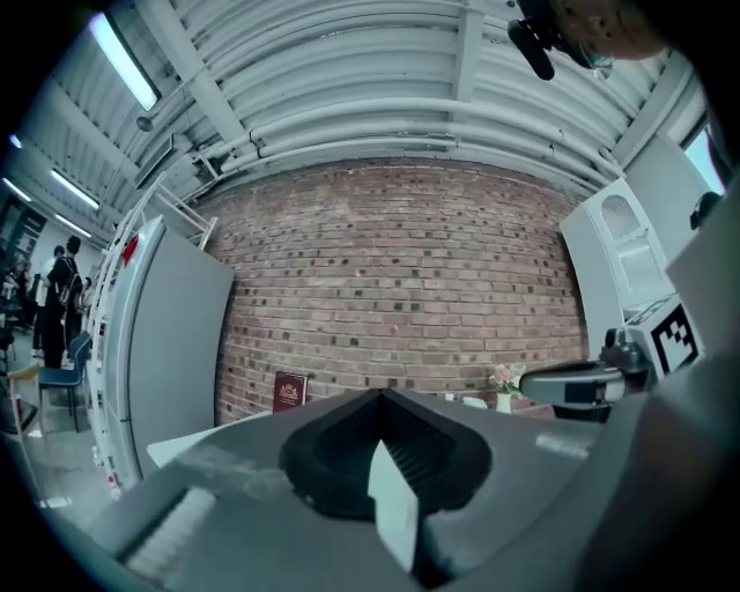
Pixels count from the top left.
the spot at <400, 158> z-depth (metres) = 1.11
the spot at <347, 347> camera range (metres) = 0.78
line length the spot at <389, 139> to the spot at <486, 256> (metres) = 1.02
the spot at <483, 297> distance from viewpoint (metres) = 0.77
the spot at <289, 245> rearward offset from the spot at <486, 256> (metres) = 0.16
sensor-to-spot at <530, 229> distance (metres) = 0.84
the spot at <389, 139> distance from lens (metres) = 0.96
